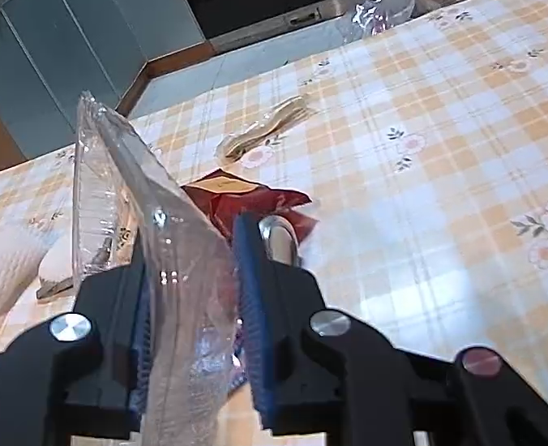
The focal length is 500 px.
For this image, is the camera closer to pixel (134, 24) or not, when compared with pixel (32, 190)? (yes/no)
Answer: No
Pixel (40, 126): more than 3300 millimeters from the lens or not? (yes/no)
Answer: No
How far does the camera sit from pixel (477, 60) (mm)?
Answer: Roughly 526 millimeters
What is the depth value of pixel (209, 13) (mm)?
Answer: Roughly 2079 millimeters
What distance separates pixel (13, 265) from the camera (mm)?
Answer: Roughly 512 millimeters
Kindly provide the distance between pixel (13, 265) and pixel (32, 190). (in mm)
Answer: Roughly 239 millimeters
